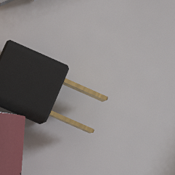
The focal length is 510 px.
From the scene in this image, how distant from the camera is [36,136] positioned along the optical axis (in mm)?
191

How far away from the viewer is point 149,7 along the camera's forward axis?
20.5 cm

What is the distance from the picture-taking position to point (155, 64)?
0.665ft

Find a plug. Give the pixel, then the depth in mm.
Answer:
(32, 85), 176 mm

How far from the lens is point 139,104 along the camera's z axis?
200 millimetres

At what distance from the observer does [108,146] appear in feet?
0.643

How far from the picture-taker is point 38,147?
0.191 m
